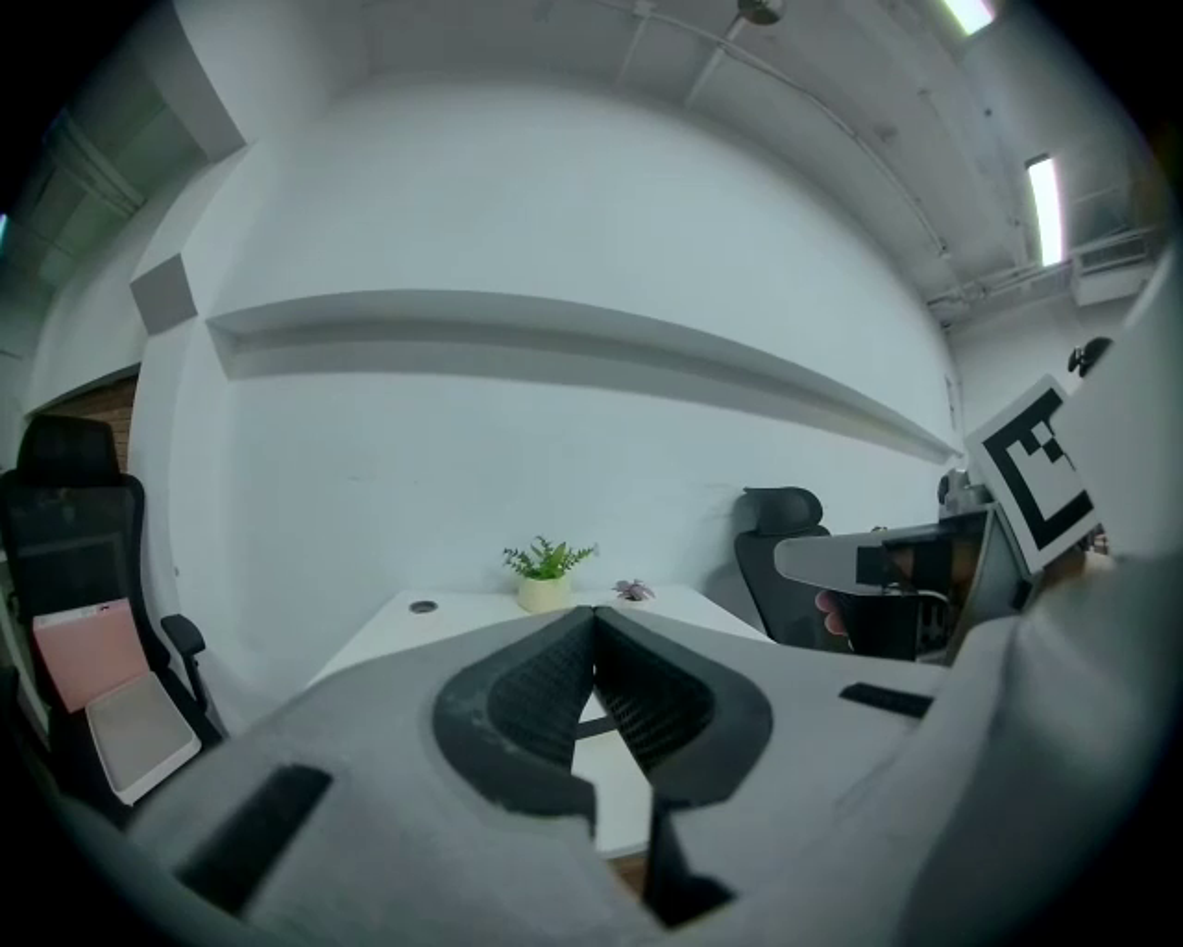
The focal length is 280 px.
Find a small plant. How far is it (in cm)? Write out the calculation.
Position in the image: (548, 561)
Edges: (503, 551), (574, 565)
Apparent size = sqrt((574 - 503)^2 + (565 - 551)^2) = 72 px
Actual size ≈ 17.5 cm
Depth = focal length * actual size / apparent size = 280 * 17.5 / 72 = 68.1 cm
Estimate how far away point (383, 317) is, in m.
0.592
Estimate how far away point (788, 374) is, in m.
0.885
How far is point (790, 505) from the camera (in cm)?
81.9
